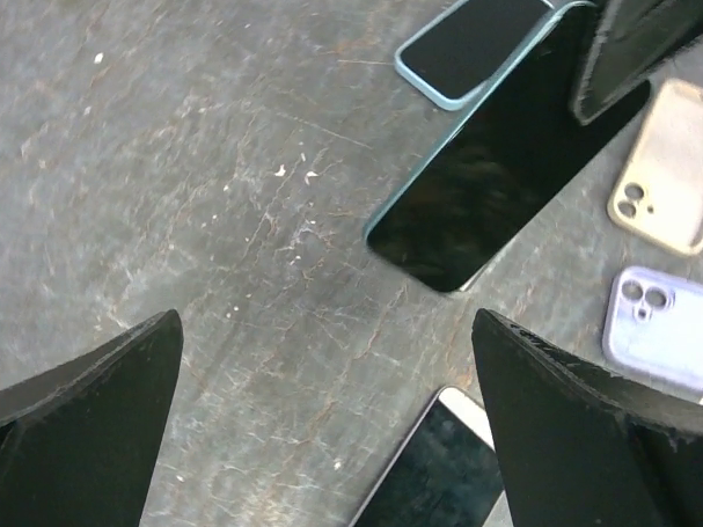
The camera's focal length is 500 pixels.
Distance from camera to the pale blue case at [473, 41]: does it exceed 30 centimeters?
Yes
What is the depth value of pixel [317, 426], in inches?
Somewhere near 13.7 inches.
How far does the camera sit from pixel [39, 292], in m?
The camera is 0.368 meters from pixel [39, 292].
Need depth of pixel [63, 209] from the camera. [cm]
Close to 39.0 centimeters.
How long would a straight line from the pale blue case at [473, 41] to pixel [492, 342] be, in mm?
roughly 394 millimeters
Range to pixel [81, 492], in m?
Somewhere near 0.087 meters.
